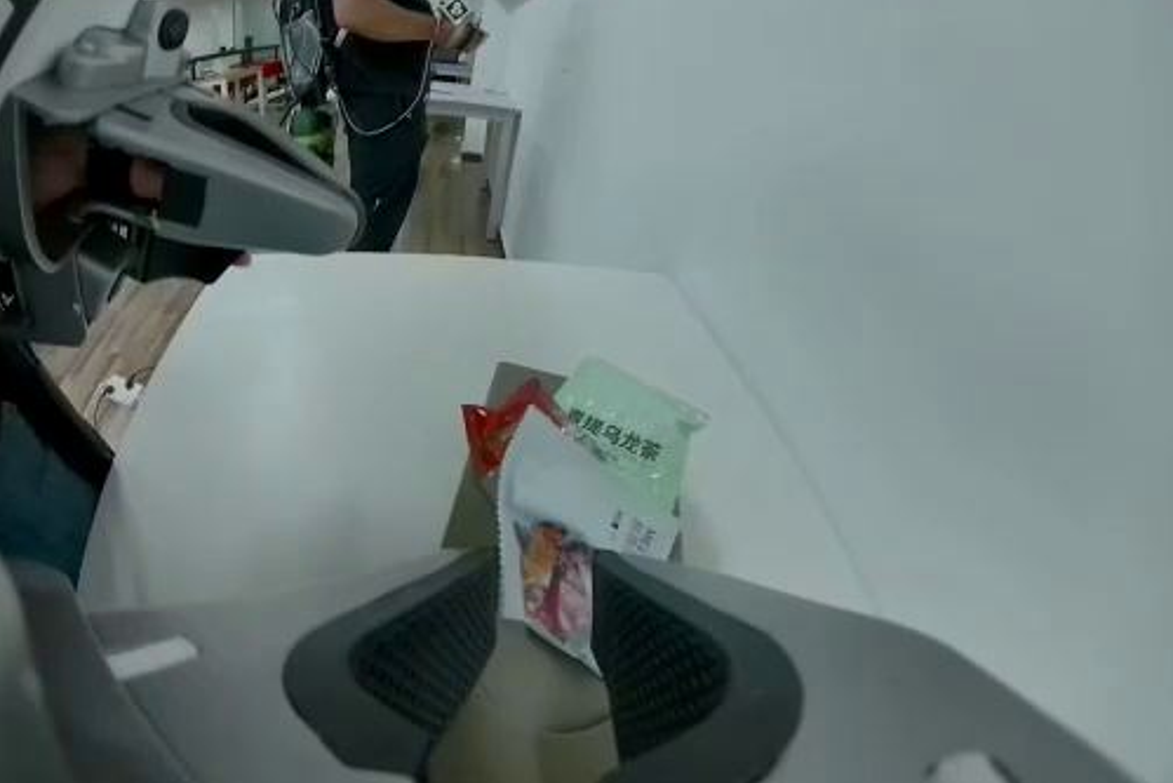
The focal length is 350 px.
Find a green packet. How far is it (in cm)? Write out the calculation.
Location: (628, 438)
Edges: (558, 393), (684, 463)
Size in the image = √((684 − 558)² + (463 − 393)²) = 144 px
True size ≈ 8.5 cm
Distance from the camera = focal length × true size / size in the image = 350 × 8.5 / 144 = 20.7 cm
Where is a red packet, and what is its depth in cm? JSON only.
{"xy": [499, 424], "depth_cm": 18.3}
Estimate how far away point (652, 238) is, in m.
0.57
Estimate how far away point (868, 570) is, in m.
0.24
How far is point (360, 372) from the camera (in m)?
0.28
